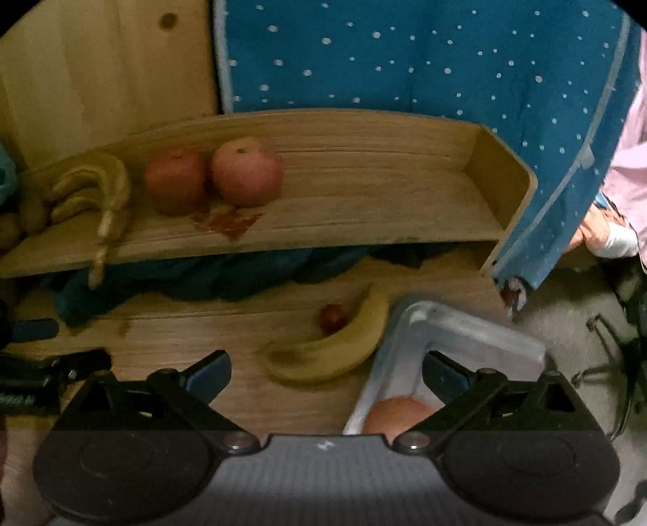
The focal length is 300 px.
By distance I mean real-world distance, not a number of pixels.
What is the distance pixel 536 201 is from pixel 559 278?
4.524ft

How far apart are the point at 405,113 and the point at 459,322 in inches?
8.97

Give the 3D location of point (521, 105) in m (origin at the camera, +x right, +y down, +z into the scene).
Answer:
(0.232, -0.209, 0.254)

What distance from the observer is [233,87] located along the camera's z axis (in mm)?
247

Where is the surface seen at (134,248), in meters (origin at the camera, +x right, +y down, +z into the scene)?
(-0.171, -0.029, 0.228)

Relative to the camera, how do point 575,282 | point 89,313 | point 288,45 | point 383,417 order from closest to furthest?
point 383,417
point 288,45
point 89,313
point 575,282

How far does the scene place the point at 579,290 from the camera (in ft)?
4.139

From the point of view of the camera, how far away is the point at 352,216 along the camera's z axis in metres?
0.260

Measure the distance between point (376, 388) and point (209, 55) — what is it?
0.335 m

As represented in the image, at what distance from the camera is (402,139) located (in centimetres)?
29.9

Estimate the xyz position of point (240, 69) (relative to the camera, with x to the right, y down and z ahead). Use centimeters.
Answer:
(-8.4, -20.8, 23.3)

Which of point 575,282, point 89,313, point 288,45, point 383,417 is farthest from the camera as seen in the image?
point 575,282

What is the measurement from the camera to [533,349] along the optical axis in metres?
0.255

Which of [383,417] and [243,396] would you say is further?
[243,396]

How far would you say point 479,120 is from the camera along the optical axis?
0.289 m

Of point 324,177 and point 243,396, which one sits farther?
point 324,177

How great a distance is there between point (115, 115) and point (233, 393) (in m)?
0.318

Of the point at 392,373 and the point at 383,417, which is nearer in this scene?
the point at 383,417

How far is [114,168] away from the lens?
0.695 ft

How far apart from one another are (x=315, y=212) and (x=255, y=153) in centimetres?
7.4

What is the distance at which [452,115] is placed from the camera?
0.955 ft

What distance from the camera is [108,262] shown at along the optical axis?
0.224 meters

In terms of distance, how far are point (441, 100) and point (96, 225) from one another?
398 millimetres
